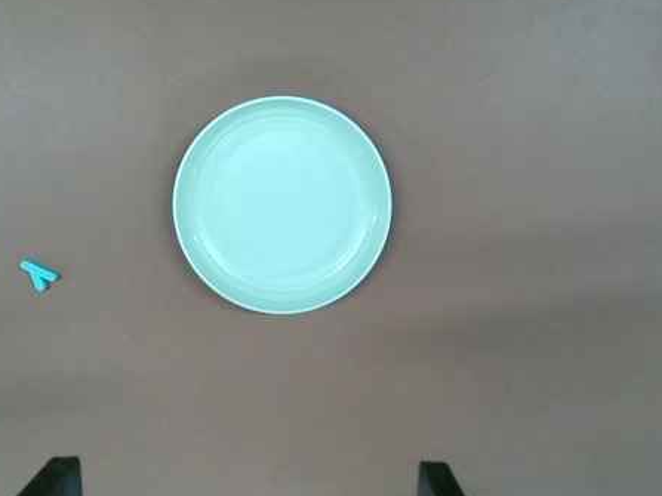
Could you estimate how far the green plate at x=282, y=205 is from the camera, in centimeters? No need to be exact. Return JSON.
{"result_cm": 54}
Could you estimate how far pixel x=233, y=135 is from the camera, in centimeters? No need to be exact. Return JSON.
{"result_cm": 52}
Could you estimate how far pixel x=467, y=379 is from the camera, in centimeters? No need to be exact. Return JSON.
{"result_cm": 59}
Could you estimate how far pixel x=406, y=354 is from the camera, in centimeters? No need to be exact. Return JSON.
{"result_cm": 58}
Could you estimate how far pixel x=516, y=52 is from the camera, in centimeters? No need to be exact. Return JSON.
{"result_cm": 54}
